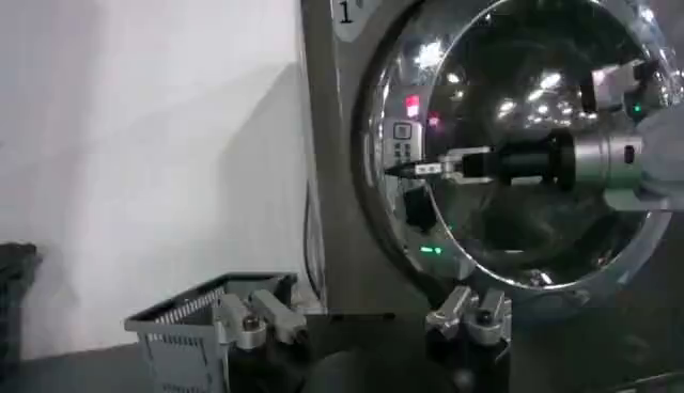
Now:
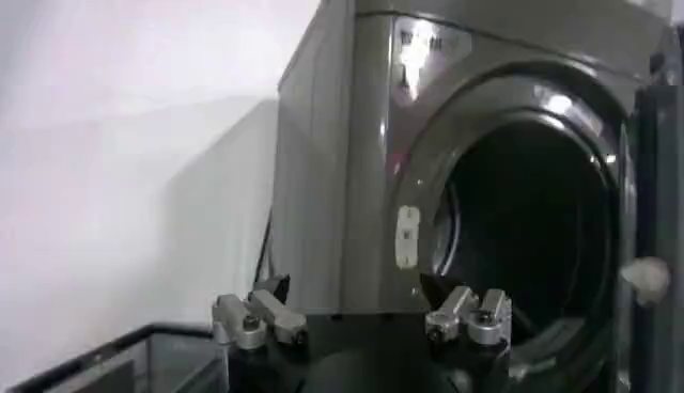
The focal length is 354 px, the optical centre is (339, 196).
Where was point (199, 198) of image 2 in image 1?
[250, 160]
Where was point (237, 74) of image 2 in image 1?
[260, 44]
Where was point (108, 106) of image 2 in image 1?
[168, 99]
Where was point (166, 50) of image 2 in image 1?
[200, 40]
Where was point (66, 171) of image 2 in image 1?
[152, 157]
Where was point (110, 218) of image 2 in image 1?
[189, 188]
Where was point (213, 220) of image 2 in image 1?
[265, 177]
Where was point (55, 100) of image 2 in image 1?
[132, 104]
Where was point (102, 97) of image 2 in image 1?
[162, 93]
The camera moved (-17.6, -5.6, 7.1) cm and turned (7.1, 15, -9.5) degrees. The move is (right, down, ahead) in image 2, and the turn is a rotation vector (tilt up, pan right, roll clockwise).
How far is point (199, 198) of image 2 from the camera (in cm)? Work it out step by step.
In image 1: (250, 160)
Lens distortion: small
Without the rotation = (250, 160) rotated by (-7.1, -15, 9.5) degrees = (148, 179)
Disparity in x = 148 - 199 = -51 px
Pixels from centre = 148 - 339 = -191 px
Depth = (focal length · move right - pixels from centre · move ahead) / disparity = (354 · (-17.6) - (-191) · 7.1) / (-51) = (-6230.4 - (-1356.1)) / (-51) = -4874.3 / (-51) = 95.6 cm
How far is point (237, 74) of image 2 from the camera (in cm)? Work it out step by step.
In image 1: (260, 44)
Lens distortion: small
Without the rotation = (260, 44) rotated by (-7.1, -15, 9.5) degrees = (186, 64)
Disparity in x = 186 - 237 = -51 px
Pixels from centre = 186 - 339 = -153 px
Depth = (focal length · move right - pixels from centre · move ahead) / disparity = (354 · (-17.6) - (-153) · 7.1) / (-51) = (-6230.4 - (-1086.3)) / (-51) = -5144.1 / (-51) = 100.9 cm
